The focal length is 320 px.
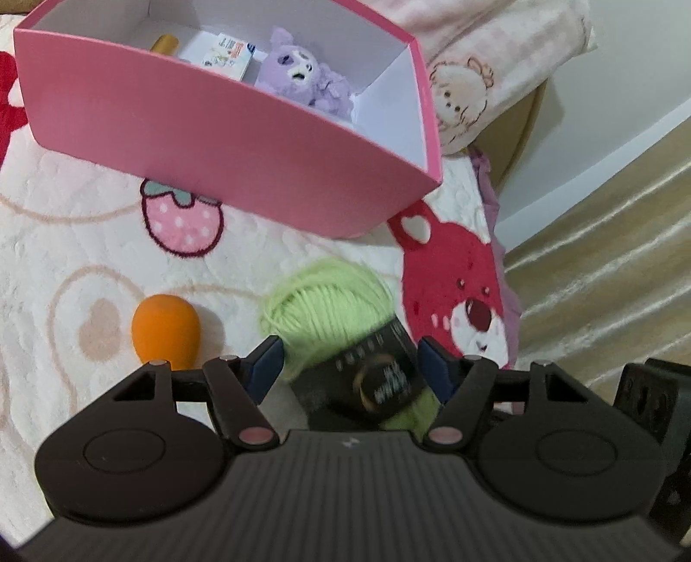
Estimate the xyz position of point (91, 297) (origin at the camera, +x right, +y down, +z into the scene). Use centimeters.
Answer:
(-14.8, 1.8, 14.3)

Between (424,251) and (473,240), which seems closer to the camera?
(424,251)

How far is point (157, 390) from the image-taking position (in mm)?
71

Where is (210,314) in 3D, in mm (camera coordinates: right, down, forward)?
(-83, 30, 183)

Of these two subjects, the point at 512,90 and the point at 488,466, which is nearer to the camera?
the point at 488,466

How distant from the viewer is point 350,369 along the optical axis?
12.4cm

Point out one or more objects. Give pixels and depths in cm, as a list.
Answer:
- yellow-brown cylinder [164, 44]: 19.4 cm
- pink-and-white bear-print blanket [475, 65]: 30.9 cm
- pink box [225, 142]: 16.1 cm
- white plush blanket [87, 241]: 15.0 cm

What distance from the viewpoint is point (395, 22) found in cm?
26.8

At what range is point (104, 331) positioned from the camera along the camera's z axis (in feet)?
0.464

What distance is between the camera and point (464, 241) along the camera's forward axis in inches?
13.99

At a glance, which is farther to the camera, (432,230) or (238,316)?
(432,230)

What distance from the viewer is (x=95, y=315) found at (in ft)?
0.463

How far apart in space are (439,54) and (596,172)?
668 mm

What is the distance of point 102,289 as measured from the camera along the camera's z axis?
149 mm

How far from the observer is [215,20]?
0.241m

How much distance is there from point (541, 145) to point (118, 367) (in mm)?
850

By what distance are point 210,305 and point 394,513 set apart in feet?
0.568

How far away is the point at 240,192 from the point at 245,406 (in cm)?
16.4
